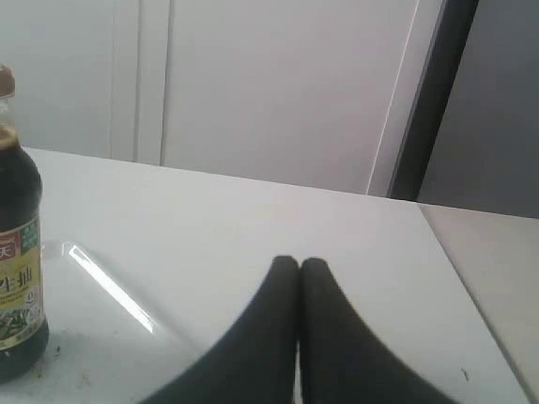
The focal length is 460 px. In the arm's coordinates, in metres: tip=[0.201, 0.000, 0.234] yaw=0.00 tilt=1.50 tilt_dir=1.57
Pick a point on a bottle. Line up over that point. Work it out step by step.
Bottle: at (23, 325)
Where the gripper would land: below the image
Gap right in the image ≈ -0.176 m
Gap up in the image ≈ 0.165 m
Image right, in the arm's axes = (cos(yaw), sin(yaw)) = (cos(0.00), sin(0.00)) = (1.000, 0.000)
Image up, in the arm's axes = (-sin(yaw), cos(yaw)) = (0.000, 1.000)
Move = gap right * image right + gap up * image up = -0.176 * (1.000, 0.000) + 0.165 * (0.000, 1.000) = (-0.176, 0.165) m
Goal = tip + move = (0.201, 0.000) + (-0.176, 0.165) = (0.025, 0.165) m
Length of the move = sqrt((-0.176)^2 + 0.165^2) = 0.241 m
Lined up to begin with (within 0.02 m)? 0.241 >= 0.02, so no
